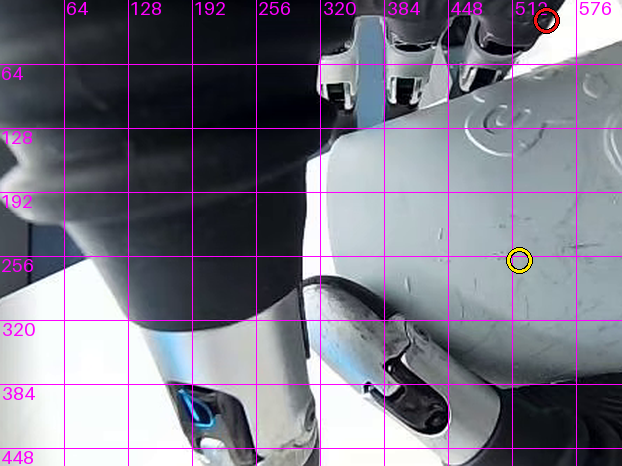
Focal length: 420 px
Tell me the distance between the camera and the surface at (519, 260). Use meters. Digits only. 0.092
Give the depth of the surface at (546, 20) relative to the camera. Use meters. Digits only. 0.096
